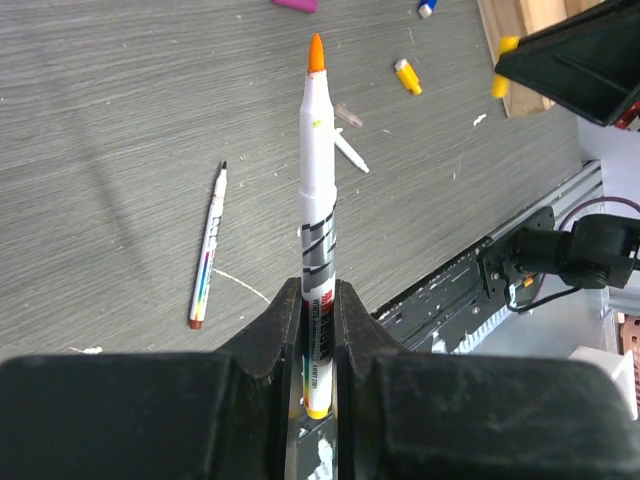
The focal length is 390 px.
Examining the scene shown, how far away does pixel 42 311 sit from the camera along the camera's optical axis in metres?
0.26

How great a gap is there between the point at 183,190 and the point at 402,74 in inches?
10.40

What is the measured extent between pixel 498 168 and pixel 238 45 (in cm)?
39.1

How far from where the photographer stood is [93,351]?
10.81 inches

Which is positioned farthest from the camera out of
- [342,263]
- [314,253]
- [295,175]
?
[342,263]

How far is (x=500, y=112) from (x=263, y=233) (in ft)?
1.29

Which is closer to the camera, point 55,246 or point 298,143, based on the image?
point 55,246

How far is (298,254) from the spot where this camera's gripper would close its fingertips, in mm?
218

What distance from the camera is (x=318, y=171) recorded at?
9.5 cm

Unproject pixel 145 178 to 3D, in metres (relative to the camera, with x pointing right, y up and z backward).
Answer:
(-0.128, 0.047, -0.286)

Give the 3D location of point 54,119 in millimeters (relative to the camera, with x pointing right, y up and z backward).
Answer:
(-173, 80, -252)

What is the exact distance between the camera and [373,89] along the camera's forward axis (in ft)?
1.33

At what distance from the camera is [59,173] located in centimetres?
25.6

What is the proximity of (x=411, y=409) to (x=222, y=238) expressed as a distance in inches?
11.77

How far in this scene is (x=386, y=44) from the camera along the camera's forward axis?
16.17 inches

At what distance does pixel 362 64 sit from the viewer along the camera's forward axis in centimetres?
39.4

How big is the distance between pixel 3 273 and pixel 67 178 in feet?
0.23

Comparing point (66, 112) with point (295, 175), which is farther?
point (295, 175)

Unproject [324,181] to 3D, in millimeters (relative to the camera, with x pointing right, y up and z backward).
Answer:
(1, 15, -96)

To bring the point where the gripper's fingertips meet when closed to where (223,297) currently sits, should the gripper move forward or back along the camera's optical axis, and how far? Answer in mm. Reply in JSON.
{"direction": "forward", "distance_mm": 178}

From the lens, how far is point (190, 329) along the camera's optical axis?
1.028ft

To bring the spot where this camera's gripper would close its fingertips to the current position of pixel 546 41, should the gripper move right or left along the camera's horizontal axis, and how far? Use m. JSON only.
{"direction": "right", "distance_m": 0.147}

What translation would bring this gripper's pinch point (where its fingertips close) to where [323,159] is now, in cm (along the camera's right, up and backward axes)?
(0.3, 3.6, 5.6)

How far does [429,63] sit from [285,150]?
22.3 cm

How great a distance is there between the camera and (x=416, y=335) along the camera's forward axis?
1.529ft

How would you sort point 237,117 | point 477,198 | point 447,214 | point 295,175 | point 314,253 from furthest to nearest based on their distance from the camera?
1. point 477,198
2. point 447,214
3. point 295,175
4. point 237,117
5. point 314,253

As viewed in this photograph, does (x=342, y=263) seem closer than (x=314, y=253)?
No
